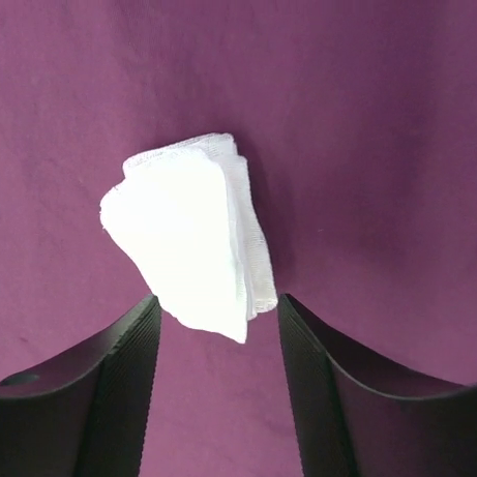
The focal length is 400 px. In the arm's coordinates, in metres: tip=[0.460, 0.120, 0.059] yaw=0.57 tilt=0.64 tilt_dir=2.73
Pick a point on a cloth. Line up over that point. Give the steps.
Cloth: pixel (181, 217)
Spot straight below the gripper: (229, 290)
Gap right in the image ~ -0.020 m
Gap up in the image ~ 0.028 m
Image right, in the arm's axes = (cos(yaw), sin(yaw)) = (cos(0.57), sin(0.57)) = (0.842, 0.540)
Image up, in the arm's axes = (-sin(yaw), cos(yaw)) = (-0.540, 0.842)
Move = gap right * image right + gap up * image up = -0.020 * (0.842, 0.540) + 0.028 * (-0.540, 0.842) = (-0.032, 0.013) m
Goal = tip + move = (0.460, 0.120) + (-0.032, 0.013) = (0.428, 0.133) m
Length of the move = sqrt((-0.032)**2 + 0.013**2) = 0.035 m
Lined up before the move (within 0.02 m)? 0.035 >= 0.02, so no
